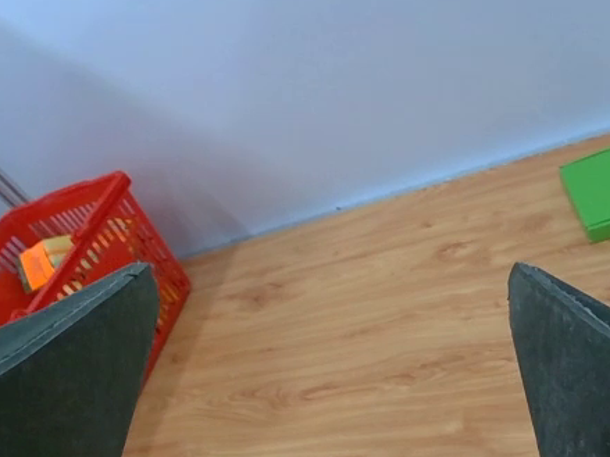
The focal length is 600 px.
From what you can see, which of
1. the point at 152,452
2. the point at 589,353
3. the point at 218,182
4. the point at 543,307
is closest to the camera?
the point at 589,353

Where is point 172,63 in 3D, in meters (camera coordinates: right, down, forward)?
(-0.198, -0.250, 0.901)

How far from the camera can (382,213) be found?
93.5cm

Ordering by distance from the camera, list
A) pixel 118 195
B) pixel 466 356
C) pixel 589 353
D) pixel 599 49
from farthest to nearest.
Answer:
pixel 118 195
pixel 599 49
pixel 466 356
pixel 589 353

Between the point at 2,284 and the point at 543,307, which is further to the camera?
the point at 2,284

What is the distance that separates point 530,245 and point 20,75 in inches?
32.64

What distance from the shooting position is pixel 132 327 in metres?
0.135

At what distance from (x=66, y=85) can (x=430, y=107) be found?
0.582m

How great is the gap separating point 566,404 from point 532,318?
0.88 inches

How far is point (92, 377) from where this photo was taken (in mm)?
113

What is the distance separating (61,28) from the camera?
2.960ft

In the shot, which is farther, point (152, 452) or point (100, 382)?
point (152, 452)

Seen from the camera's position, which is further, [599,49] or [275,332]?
[275,332]

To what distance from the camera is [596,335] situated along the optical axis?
9.6 centimetres

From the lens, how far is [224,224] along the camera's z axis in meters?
1.114

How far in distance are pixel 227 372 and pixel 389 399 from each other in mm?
271

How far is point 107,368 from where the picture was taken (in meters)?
0.121

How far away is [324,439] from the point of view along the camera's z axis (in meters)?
0.686

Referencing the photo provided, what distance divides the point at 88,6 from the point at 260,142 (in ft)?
1.051

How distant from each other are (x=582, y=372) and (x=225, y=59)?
2.747ft

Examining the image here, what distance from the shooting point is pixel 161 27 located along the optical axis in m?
0.863

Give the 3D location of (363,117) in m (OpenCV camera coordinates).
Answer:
(0.089, -0.168, 0.895)

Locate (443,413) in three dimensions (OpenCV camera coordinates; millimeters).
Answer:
(147, 195, 628)
